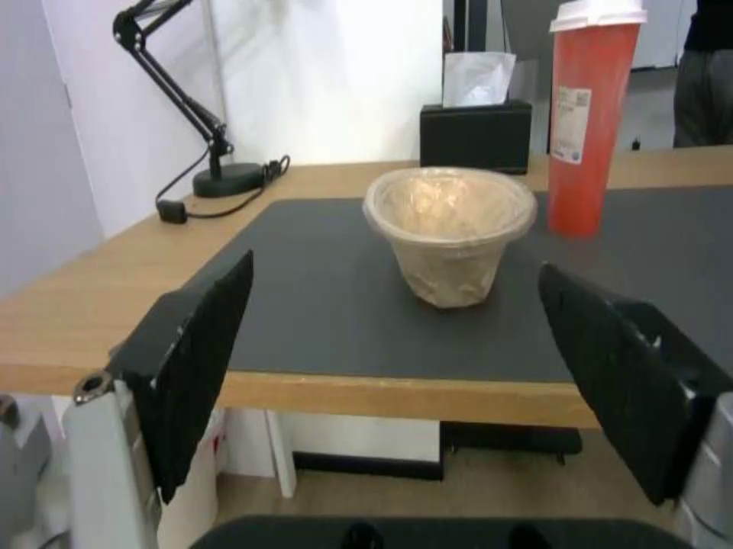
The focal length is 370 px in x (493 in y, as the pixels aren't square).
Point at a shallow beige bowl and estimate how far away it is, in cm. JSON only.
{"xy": [449, 221], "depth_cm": 39.5}
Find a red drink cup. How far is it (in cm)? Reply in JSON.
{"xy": [592, 114], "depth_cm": 37.6}
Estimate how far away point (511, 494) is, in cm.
109.1
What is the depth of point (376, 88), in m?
0.828
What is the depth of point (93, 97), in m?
0.895
